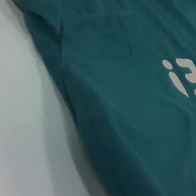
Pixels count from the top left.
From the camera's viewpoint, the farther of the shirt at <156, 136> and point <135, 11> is point <135, 11>.
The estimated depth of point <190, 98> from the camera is 33 centimetres.
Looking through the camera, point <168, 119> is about 28 centimetres away.
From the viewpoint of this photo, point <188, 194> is 25 centimetres away.
